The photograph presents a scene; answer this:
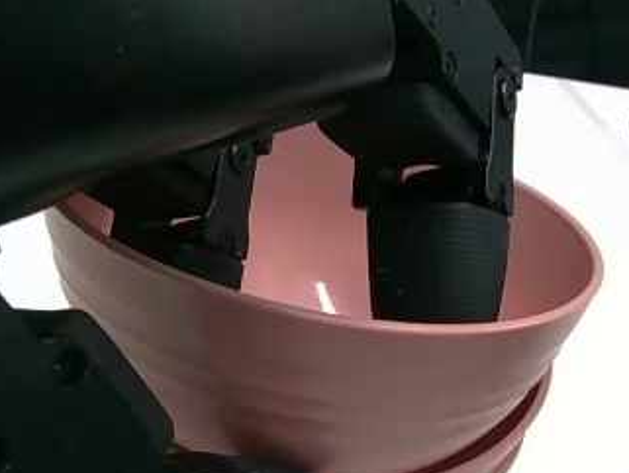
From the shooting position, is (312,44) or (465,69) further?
(465,69)

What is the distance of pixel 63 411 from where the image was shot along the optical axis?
0.291 feet

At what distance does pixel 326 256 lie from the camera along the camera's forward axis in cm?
24.2

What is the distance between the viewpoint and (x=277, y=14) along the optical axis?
77 mm

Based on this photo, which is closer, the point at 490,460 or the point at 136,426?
the point at 136,426

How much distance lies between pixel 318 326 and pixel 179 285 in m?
0.02

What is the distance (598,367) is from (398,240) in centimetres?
21.3

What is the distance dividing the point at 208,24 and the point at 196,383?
72 millimetres

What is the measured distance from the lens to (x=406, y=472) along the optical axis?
14.7 centimetres

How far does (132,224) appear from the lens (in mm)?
149

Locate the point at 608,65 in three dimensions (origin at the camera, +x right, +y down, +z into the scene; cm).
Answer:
(35.4, -20.6, 91.3)

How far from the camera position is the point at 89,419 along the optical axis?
92 mm

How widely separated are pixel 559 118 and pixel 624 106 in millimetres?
79

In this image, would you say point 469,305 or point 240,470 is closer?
point 240,470

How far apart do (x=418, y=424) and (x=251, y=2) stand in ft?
0.27

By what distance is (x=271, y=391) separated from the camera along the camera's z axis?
0.403ft

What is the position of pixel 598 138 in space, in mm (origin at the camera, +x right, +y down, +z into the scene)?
(191, -66, 508)

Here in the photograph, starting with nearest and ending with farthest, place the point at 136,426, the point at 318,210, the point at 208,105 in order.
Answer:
the point at 208,105
the point at 136,426
the point at 318,210

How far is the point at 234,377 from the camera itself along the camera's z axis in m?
0.12

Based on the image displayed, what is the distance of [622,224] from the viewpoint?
416 millimetres

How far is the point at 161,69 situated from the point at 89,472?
49 mm

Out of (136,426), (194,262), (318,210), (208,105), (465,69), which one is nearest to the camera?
(208,105)

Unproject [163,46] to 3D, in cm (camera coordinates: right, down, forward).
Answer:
(-1.3, -1.6, 6.9)
